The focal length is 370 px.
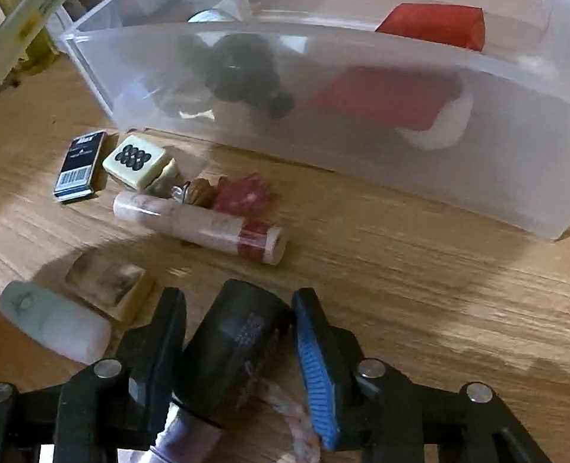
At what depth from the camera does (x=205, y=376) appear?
4.01 inches

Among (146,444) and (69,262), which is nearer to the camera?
(146,444)

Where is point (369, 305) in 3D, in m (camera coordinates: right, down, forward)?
(0.032, 0.028, 0.133)

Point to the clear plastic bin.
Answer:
(361,148)

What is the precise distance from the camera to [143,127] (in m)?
0.20

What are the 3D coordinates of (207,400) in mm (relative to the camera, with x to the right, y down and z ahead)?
(-21, 51, 99)

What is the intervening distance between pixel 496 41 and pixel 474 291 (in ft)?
0.61

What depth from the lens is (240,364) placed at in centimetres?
10.6

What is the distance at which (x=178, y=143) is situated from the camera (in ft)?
0.65

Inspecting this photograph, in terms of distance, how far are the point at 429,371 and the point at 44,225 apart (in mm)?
209

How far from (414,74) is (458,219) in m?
0.07

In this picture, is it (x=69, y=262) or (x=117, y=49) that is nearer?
(x=117, y=49)

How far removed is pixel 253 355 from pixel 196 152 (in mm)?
123

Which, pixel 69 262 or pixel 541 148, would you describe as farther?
pixel 69 262

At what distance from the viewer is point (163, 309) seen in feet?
0.33

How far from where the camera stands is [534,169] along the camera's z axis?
0.355 ft

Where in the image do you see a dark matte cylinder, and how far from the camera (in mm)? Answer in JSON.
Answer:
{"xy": [236, 350], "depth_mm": 107}

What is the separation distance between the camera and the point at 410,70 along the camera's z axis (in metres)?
0.10

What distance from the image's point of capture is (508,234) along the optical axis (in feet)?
0.45
